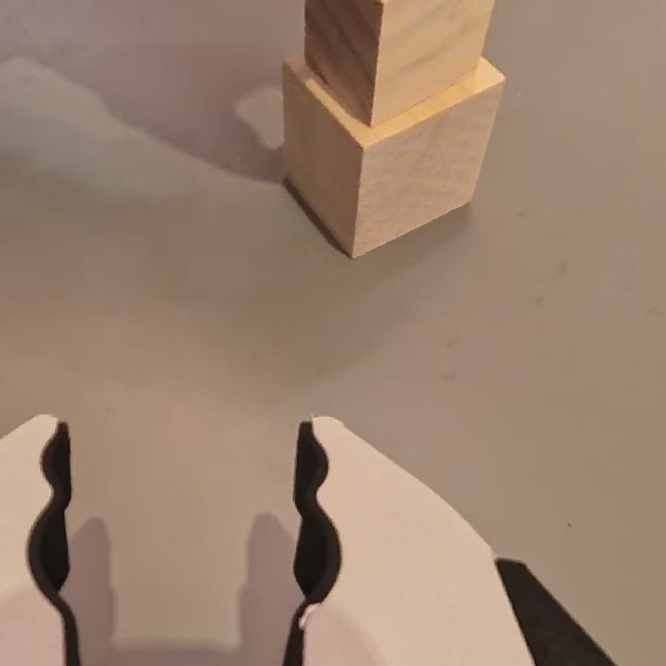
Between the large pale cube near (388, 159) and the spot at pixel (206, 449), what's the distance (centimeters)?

10.9 cm.

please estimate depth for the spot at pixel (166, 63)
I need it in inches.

13.3 in.

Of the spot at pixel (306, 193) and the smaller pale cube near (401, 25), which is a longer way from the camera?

The spot at pixel (306, 193).

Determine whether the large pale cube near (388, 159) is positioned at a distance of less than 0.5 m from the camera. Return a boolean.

True

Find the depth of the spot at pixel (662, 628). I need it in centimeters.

20.1 cm.

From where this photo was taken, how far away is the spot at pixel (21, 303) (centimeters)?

26.0 cm.

